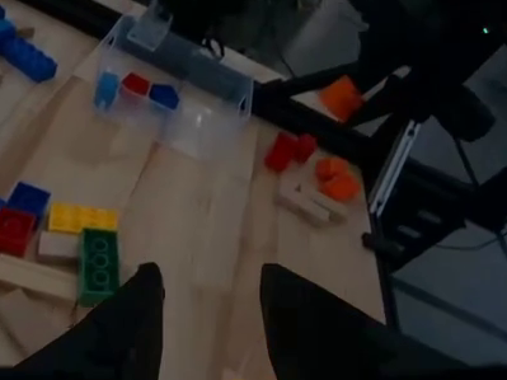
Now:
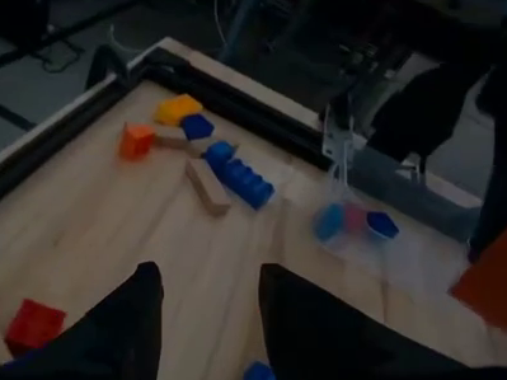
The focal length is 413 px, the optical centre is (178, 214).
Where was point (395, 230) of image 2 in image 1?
[177, 100]
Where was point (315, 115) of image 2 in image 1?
[145, 8]
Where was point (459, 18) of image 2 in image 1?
out of view
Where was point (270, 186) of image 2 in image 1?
[50, 60]
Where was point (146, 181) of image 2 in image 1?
out of view
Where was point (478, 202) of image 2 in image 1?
[278, 77]
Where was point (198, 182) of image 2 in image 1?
out of view
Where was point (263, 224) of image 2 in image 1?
[40, 94]
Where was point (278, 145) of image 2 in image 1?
[86, 32]
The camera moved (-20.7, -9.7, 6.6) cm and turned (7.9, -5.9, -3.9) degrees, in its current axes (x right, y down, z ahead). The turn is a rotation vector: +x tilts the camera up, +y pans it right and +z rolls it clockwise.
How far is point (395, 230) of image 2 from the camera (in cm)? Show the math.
Same point in image 1: (177, 100)
Lens distortion: small
Corrected for the turn = (177, 100) rotated by (-7.9, 5.9, 3.9) degrees = (225, 161)
Parallax in x = 225 - 395 = -170 px
Pixels from centre = 225 - 178 = 47 px
Depth = (focal length * move right - pixels from centre * move ahead) / parallax = (413 * (-20.7) - 47 * 6.6) / (-170) = (-8549.1 - 310.2) / (-170) = -8859.3 / (-170) = 52.1 cm
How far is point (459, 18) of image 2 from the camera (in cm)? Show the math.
Same point in image 1: out of view, so can't triangulate
Depth ~ 15.1 cm
